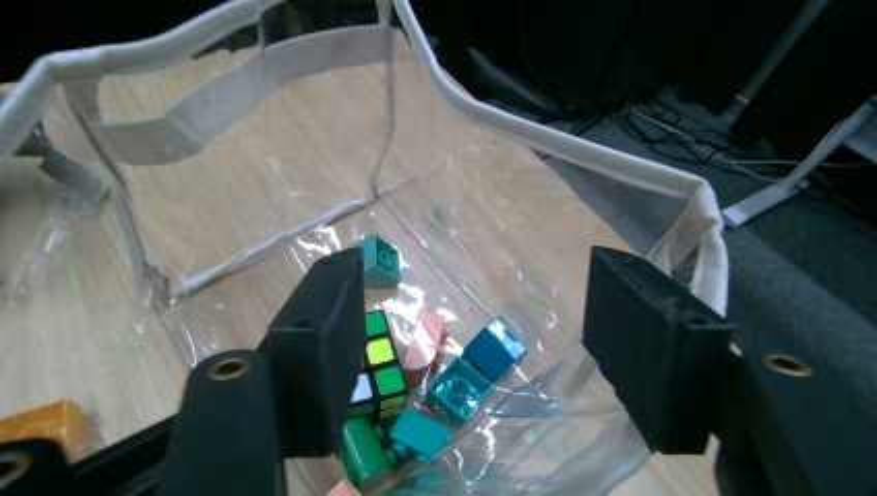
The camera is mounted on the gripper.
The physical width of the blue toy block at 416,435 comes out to 1 inch.
